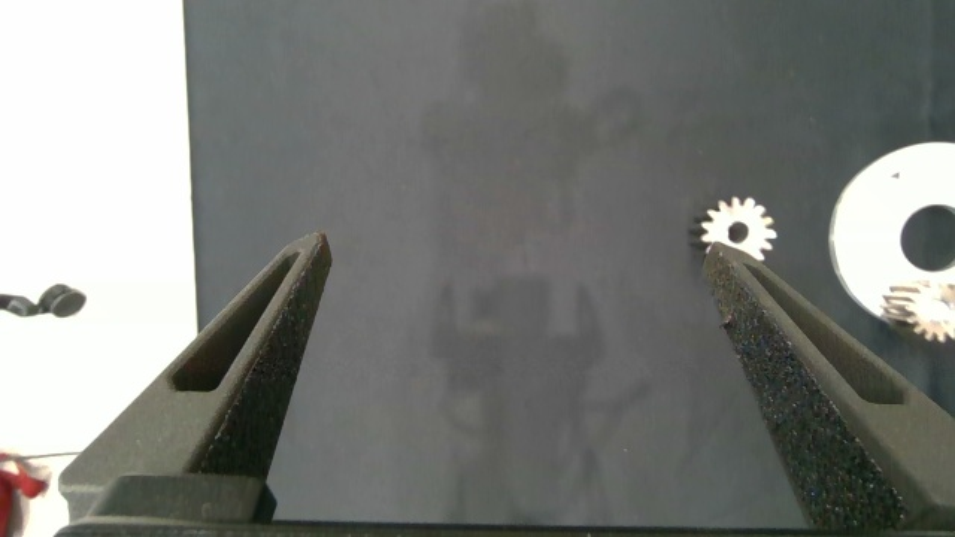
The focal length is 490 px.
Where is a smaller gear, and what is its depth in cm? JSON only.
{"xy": [737, 228], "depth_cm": 36.0}
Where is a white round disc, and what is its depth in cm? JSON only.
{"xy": [906, 181], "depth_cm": 35.6}
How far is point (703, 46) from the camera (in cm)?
37.6
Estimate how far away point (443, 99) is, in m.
0.394
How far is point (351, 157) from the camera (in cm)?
40.1
